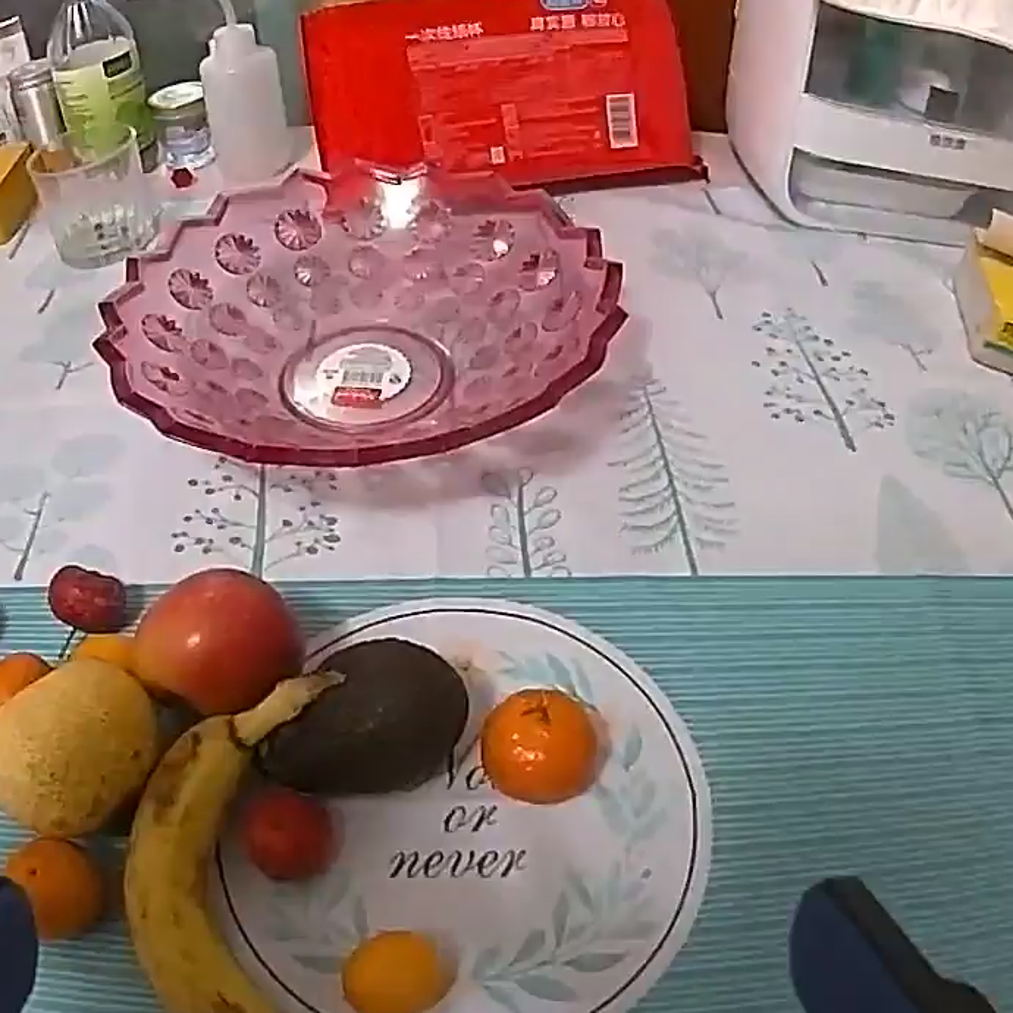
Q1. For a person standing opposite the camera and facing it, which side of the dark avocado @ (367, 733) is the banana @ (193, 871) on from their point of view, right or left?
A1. right

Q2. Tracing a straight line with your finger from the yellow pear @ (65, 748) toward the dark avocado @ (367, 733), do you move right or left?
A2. right

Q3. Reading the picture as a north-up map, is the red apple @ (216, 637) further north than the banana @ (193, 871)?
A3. yes

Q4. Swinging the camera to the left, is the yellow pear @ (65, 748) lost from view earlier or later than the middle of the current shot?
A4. later

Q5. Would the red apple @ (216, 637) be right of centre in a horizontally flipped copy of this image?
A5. yes

